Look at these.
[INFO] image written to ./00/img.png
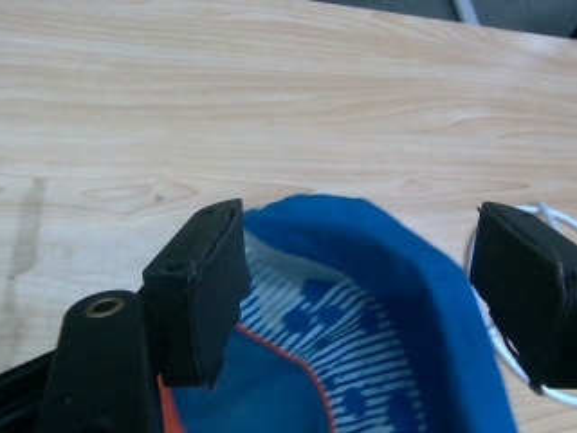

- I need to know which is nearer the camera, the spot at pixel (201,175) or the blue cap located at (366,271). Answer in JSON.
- {"value": "blue cap located at (366,271)"}
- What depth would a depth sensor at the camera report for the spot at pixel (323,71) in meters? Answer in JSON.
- {"value_m": 0.311}
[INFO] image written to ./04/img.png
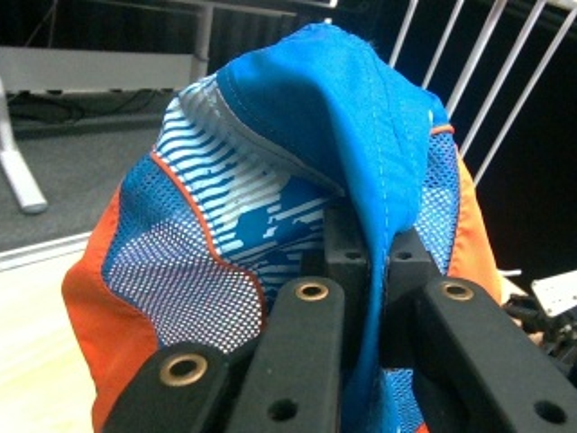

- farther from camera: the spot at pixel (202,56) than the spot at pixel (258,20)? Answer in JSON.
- {"value": false}
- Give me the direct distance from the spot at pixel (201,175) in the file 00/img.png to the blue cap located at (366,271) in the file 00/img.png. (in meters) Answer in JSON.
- {"value_m": 0.138}
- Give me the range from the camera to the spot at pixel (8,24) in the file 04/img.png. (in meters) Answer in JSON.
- {"value_m": 1.629}
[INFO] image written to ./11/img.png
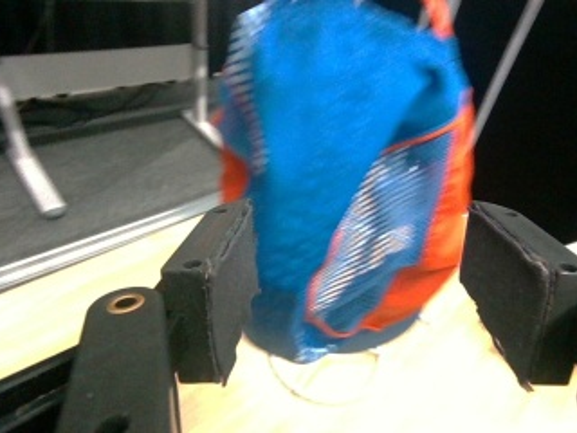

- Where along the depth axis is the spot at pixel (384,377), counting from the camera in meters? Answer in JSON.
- {"value_m": 0.443}
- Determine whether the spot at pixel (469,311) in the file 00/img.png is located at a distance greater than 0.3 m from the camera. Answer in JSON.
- {"value": false}
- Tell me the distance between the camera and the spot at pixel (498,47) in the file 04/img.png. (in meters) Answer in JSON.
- {"value_m": 1.128}
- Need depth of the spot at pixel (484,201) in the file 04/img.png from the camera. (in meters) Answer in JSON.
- {"value_m": 1.289}
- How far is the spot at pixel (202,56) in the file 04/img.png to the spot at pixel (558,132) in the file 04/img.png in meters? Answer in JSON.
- {"value_m": 1.419}
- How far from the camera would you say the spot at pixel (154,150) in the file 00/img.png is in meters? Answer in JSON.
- {"value_m": 0.251}
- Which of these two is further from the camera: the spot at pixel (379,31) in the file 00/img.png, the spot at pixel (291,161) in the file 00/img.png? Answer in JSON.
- {"value": "spot at pixel (379,31) in the file 00/img.png"}
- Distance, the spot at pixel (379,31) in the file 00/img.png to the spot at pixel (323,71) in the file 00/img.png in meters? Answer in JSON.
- {"value_m": 0.083}
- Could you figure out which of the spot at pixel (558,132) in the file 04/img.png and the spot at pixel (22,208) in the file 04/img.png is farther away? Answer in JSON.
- {"value": "spot at pixel (22,208) in the file 04/img.png"}
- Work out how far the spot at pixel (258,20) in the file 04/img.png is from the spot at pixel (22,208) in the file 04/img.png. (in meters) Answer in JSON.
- {"value_m": 1.520}
